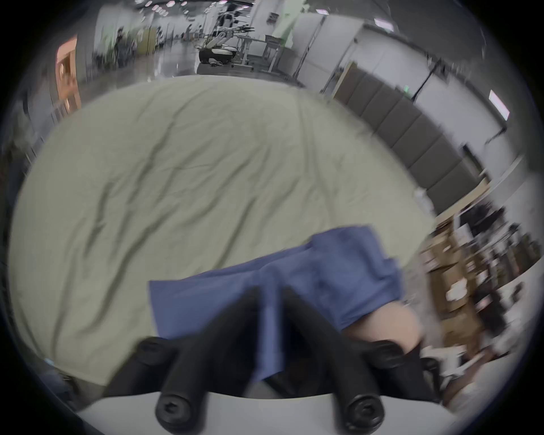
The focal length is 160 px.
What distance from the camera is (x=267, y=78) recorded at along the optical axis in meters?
2.266

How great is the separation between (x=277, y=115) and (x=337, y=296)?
568 millimetres

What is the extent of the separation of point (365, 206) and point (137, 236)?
19.77 inches

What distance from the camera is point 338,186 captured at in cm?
38.6

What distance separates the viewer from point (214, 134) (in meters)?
0.354

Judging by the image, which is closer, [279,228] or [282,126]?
[279,228]

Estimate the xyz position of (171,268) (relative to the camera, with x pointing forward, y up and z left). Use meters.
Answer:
(0.195, -0.072, 0.143)

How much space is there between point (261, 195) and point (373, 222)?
0.963ft

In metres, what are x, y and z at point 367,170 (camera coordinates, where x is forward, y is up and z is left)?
(0.493, 0.170, -0.341)

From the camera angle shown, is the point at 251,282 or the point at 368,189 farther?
the point at 368,189

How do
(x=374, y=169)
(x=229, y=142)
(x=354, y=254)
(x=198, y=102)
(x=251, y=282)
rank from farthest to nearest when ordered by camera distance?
1. (x=374, y=169)
2. (x=198, y=102)
3. (x=229, y=142)
4. (x=354, y=254)
5. (x=251, y=282)

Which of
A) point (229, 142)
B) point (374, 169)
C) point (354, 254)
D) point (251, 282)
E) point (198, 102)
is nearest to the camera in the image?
point (251, 282)

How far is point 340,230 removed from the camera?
255 millimetres

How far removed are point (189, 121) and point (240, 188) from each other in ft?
0.917

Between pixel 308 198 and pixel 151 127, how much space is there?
0.454 metres

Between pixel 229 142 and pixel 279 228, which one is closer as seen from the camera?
pixel 279 228

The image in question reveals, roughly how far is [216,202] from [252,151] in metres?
0.164

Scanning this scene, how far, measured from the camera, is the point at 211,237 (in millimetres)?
235

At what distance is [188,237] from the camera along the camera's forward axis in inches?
8.81

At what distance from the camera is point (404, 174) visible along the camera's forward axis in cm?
63.9

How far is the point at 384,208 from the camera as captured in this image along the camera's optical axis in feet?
1.363

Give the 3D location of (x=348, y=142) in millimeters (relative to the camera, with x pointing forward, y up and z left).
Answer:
(563, 311, -311)

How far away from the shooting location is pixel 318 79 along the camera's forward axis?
2054mm
